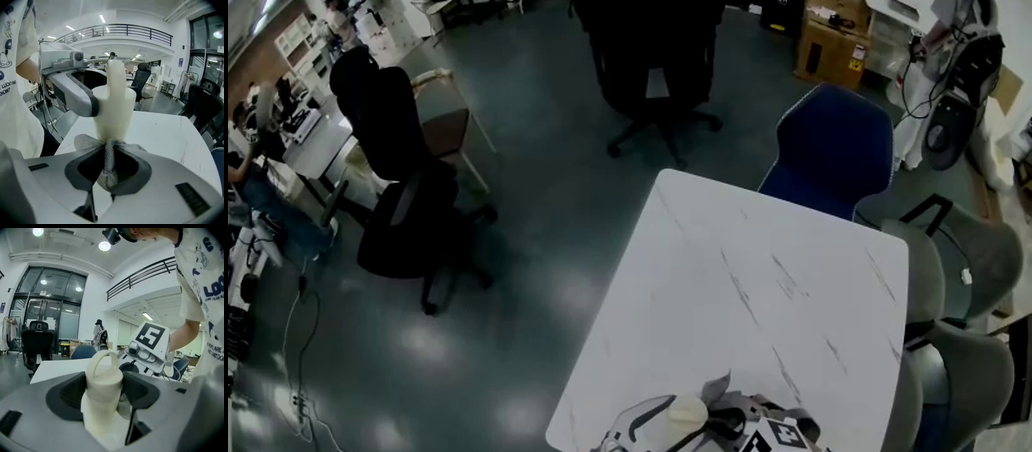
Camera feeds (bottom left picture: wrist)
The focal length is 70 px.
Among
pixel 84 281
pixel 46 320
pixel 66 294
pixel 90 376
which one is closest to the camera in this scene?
pixel 90 376

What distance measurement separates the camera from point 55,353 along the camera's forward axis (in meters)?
2.259

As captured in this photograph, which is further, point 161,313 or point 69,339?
point 161,313

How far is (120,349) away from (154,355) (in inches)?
164.99

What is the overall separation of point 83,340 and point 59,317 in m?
1.514

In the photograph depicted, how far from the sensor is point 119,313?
4.069 meters

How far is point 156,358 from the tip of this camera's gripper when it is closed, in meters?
0.107

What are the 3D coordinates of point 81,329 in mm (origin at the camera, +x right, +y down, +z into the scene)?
(-1367, -491, 2756)

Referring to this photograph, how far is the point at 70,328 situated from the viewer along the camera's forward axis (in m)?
2.642

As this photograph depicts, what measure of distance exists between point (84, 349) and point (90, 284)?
143.68 inches

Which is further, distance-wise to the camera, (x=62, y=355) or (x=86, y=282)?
(x=86, y=282)

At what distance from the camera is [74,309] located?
2683mm

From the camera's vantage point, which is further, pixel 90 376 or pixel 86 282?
pixel 86 282

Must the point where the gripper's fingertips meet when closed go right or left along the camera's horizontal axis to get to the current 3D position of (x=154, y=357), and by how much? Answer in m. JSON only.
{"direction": "right", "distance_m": 0.098}

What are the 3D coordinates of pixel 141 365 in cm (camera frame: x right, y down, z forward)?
(7.1, 5.9, 14.7)

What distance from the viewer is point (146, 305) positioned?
240.8cm

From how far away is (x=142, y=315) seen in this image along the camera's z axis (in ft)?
13.028

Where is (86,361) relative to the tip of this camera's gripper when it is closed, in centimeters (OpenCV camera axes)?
(-21.5, 13.7, 42.9)

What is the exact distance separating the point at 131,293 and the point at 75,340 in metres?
2.724

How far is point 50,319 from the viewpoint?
6.650ft

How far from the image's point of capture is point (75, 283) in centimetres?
247.6

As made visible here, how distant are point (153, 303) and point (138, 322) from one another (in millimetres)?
3152

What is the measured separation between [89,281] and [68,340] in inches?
129.66

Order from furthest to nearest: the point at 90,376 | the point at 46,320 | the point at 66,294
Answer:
the point at 66,294 > the point at 46,320 > the point at 90,376

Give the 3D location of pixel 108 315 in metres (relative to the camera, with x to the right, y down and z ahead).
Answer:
(-0.194, -1.398, 3.575)

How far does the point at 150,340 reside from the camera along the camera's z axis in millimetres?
133

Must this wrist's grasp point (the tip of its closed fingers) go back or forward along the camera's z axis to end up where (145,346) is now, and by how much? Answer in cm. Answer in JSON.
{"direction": "forward", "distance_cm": 2.7}
